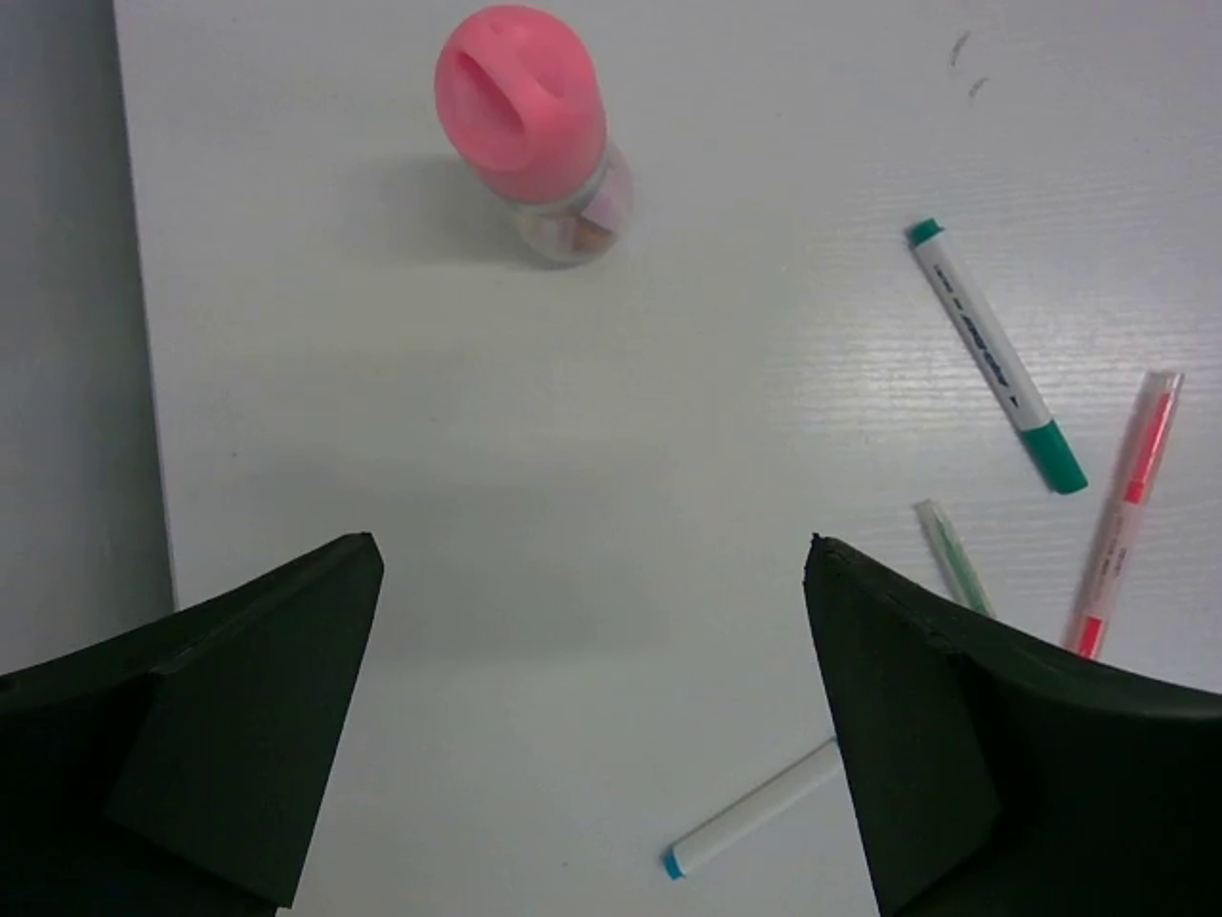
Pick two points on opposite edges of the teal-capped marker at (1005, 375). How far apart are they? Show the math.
Actual span ≈ 12.3 cm
Endpoints: (920, 224), (1072, 492)
Span in the image = √((1072 − 920)² + (492 − 224)²) = 308 px
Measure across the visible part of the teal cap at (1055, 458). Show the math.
Actual span ≈ 2.9 cm
Endpoints: (1038, 429), (1074, 492)
Span in the image = √((1074 − 1038)² + (492 − 429)²) = 73 px
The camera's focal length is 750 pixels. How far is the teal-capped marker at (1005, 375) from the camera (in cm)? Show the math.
Distance = focal length × actual span ÷ span in the image = 750 × 12.3 ÷ 308 = 30.0 cm
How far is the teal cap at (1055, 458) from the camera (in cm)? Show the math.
Distance = focal length × actual span ÷ span in the image = 750 × 2.9 ÷ 73 = 29.8 cm
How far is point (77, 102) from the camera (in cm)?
36.2
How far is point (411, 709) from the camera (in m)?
0.332
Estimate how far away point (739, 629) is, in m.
0.316
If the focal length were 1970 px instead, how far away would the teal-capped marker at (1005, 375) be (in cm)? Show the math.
Distance = focal length × actual span ÷ span in the image = 1970 × 12.3 ÷ 308 = 78.7 cm
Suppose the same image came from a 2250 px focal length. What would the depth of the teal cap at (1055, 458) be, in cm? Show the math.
Distance = focal length × actual span ÷ span in the image = 2250 × 2.9 ÷ 73 = 89.4 cm
